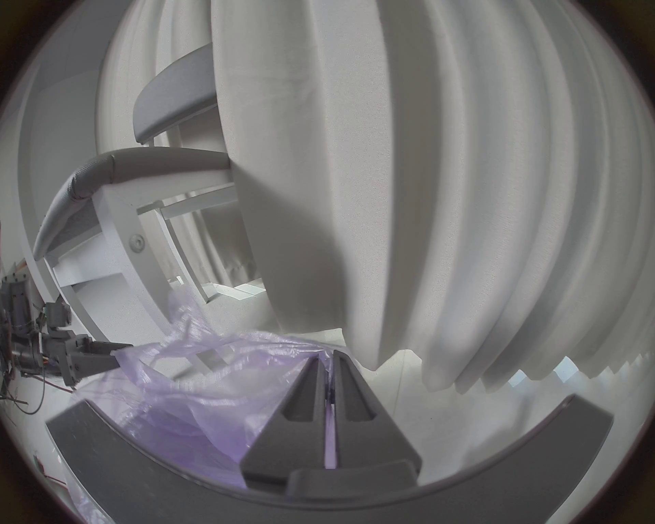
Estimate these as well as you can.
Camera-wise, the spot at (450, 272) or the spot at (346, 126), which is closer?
spot at (346, 126)

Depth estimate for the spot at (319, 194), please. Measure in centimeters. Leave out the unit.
26.6

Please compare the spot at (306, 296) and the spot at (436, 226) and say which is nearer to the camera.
spot at (436, 226)

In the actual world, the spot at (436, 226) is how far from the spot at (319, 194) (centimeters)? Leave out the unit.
17.8

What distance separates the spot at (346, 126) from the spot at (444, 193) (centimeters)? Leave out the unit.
14.4

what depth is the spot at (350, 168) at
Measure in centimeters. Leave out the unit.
18.9

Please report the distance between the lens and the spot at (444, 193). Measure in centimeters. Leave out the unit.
18.6

